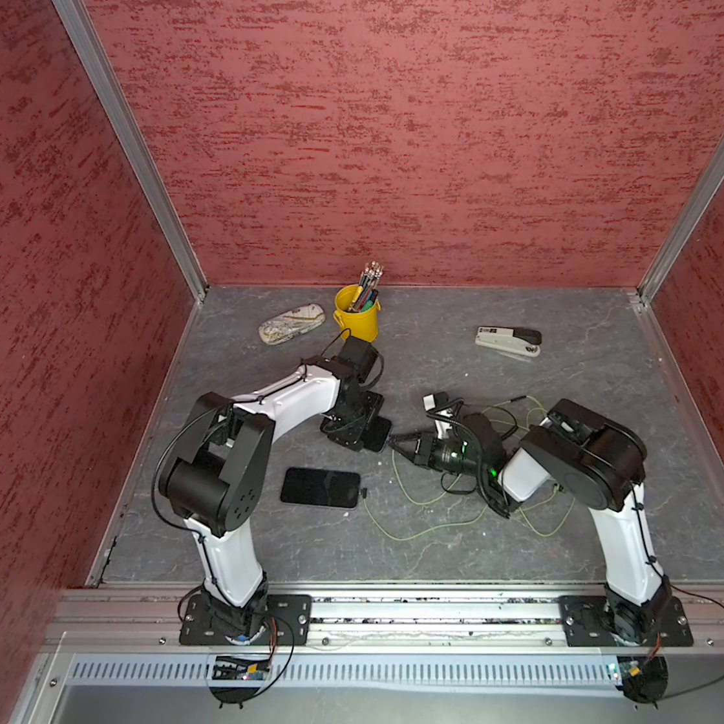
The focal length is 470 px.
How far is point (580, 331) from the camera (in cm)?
116.0
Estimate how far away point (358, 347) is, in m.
0.798
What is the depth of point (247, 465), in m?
0.489
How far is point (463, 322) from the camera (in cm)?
117.4
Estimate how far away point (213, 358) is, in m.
1.092
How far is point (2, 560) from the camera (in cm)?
65.9
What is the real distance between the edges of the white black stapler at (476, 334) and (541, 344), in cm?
14.8
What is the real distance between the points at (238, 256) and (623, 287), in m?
1.016
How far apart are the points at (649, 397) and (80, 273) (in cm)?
115.5
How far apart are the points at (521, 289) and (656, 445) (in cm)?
49.2
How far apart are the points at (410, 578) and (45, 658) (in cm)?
58.0
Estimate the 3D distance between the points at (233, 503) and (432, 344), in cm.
70.2
